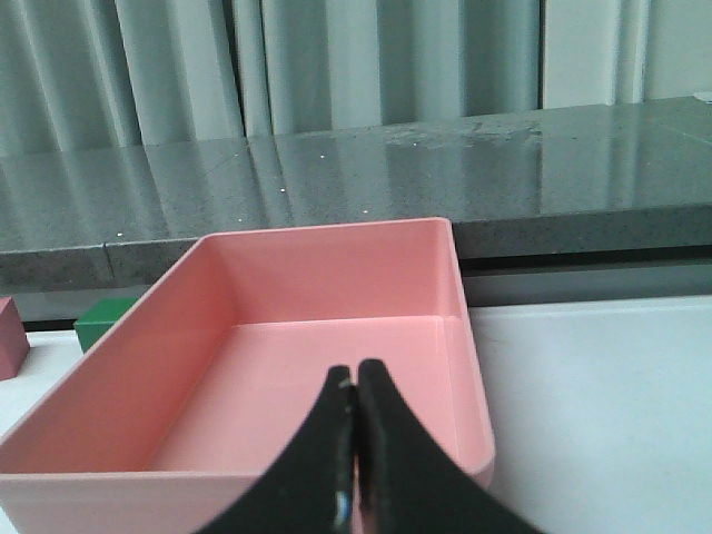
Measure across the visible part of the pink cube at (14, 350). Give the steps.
Real span ~ 6.9 cm
Edge pixels: (14, 305), (14, 376)
Span in pixels = 376 - 305 = 71 px
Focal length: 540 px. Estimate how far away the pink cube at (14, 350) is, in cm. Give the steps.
Distance from the camera = focal length * real span / span in pixels = 540 * 6.9 / 71 = 52.5 cm
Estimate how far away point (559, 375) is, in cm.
42.8
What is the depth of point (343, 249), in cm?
51.0
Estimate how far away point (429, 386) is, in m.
0.42
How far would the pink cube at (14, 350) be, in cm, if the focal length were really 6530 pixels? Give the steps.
Distance from the camera = focal length * real span / span in pixels = 6530 * 6.9 / 71 = 634.6 cm
